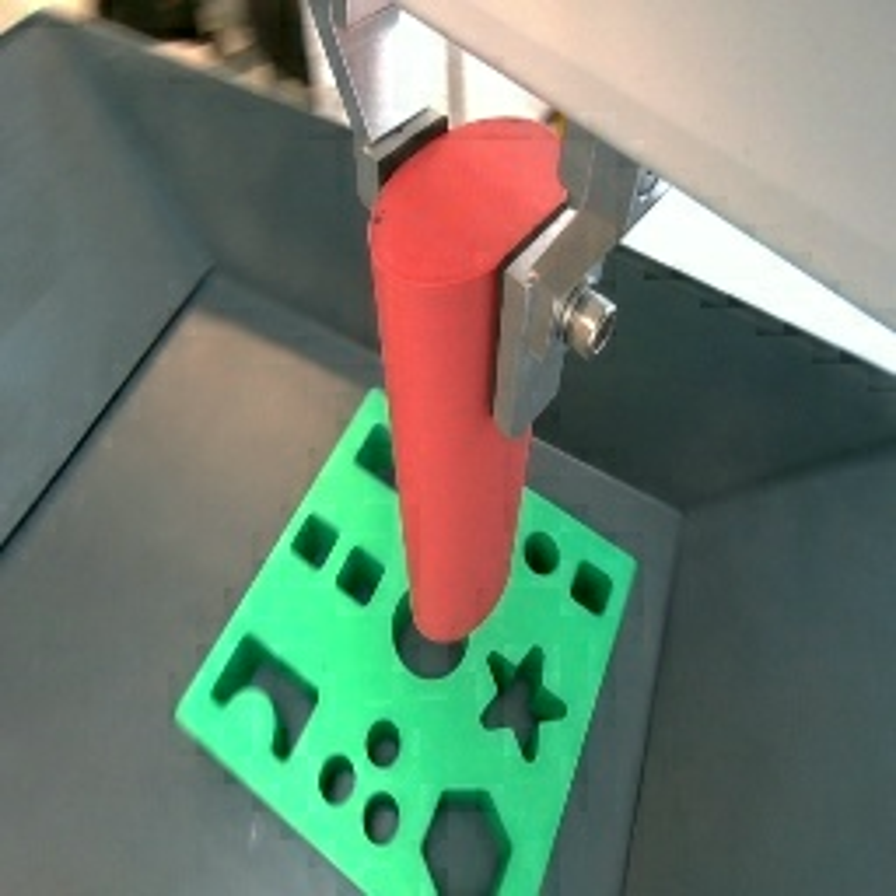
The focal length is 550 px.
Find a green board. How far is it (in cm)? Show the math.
Location: (372, 740)
Edges: (261, 573), (572, 768)
Size in pixels = √((572 − 261)² + (768 − 573)²) = 367 px
Actual size ≈ 22.7 cm
Depth = focal length × actual size ÷ size in pixels = 550 × 22.7 ÷ 367 = 34.0 cm
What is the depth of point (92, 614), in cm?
41.2
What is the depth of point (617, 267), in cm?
40.2
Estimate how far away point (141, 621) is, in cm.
41.2
